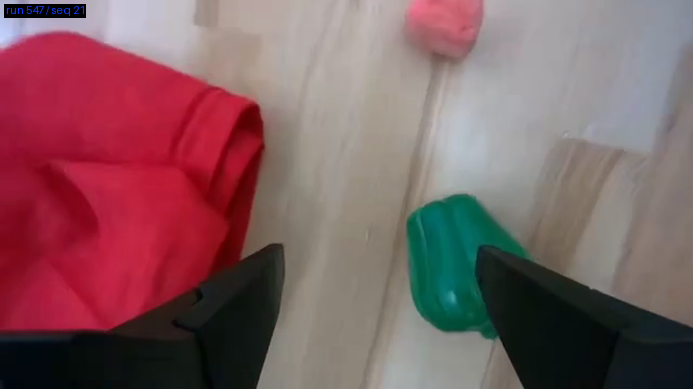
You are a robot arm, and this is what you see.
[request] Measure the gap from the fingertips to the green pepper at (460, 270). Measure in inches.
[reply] 2.2 in
